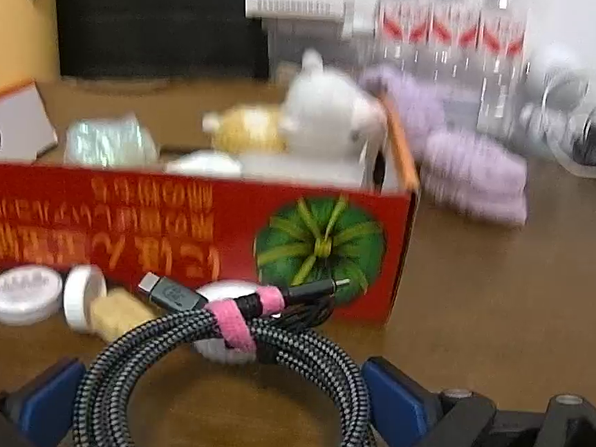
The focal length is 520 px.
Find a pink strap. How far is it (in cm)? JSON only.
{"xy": [232, 326], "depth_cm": 15.5}
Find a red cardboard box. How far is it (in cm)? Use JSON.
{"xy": [6, 207], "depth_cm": 25.5}
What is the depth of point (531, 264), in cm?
29.8
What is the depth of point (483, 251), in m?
0.314
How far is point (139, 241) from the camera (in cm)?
24.7
